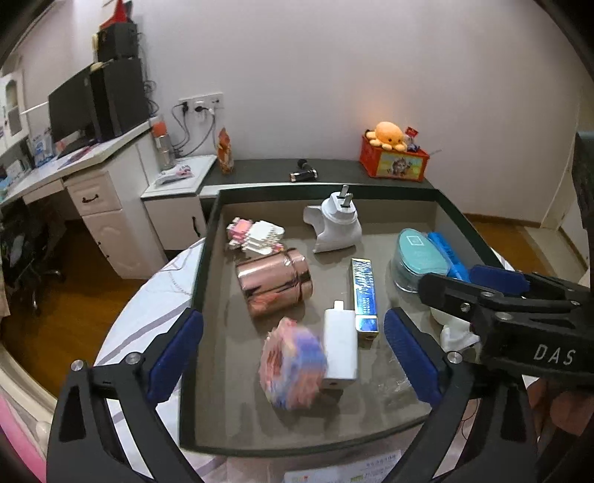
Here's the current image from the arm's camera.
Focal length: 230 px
I'd like the distance from the camera to the blurred pink-and-blue toy located at 293,366. Round it. Say it as you would aloud.
Answer:
Eleven centimetres
what's the gap in depth from the surface at 291,284 to the surface at 381,135
Round it. Say it as you would aloud.
Answer:
Seventy-seven centimetres
how far apart the tray located at 208,260 and the blurred pink-and-blue toy located at 293,366
Round it. Say it as you would aloud.
Answer:
Eleven centimetres
